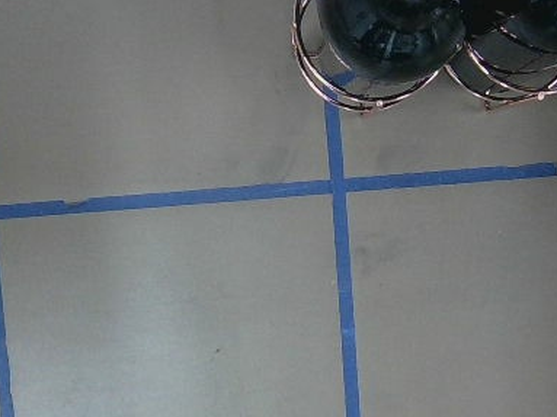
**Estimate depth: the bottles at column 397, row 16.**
27.3 centimetres

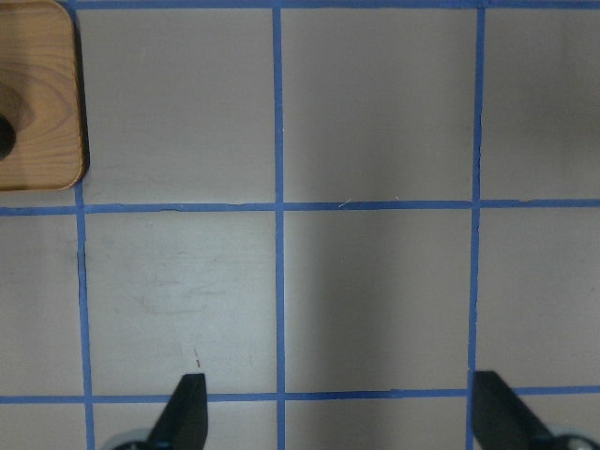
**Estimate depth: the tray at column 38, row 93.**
51.1 centimetres

